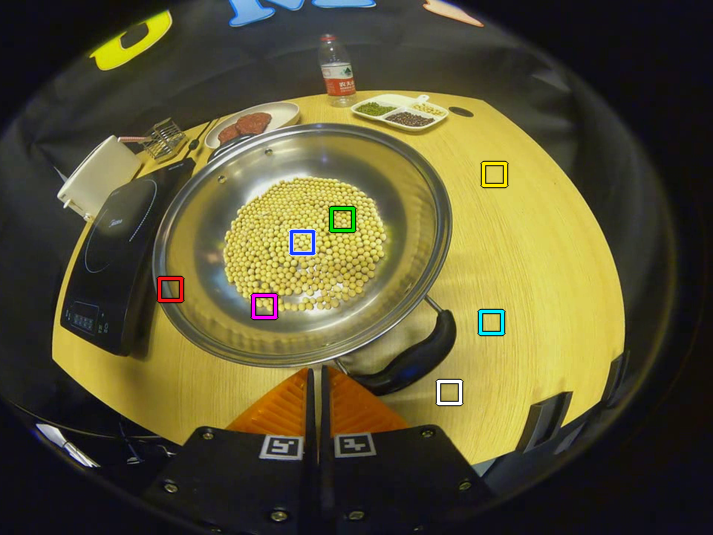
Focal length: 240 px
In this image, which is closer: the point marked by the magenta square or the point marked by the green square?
The point marked by the magenta square
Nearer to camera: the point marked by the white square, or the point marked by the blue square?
The point marked by the white square
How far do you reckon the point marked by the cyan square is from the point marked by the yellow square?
0.24m
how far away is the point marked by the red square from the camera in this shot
0.15m
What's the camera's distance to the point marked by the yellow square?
0.28m
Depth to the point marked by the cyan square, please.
0.19m
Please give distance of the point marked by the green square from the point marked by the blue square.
0.05m
